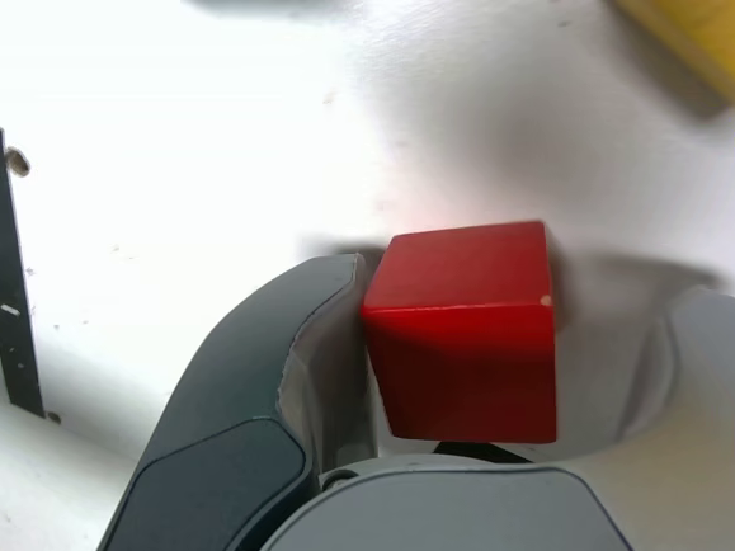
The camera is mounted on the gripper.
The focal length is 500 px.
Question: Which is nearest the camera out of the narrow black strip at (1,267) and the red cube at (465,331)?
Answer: The closer one is the red cube.

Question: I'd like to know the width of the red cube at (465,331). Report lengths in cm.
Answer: 4.0 cm

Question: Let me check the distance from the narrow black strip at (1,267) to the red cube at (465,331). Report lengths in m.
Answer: Somewhere around 0.184 m.

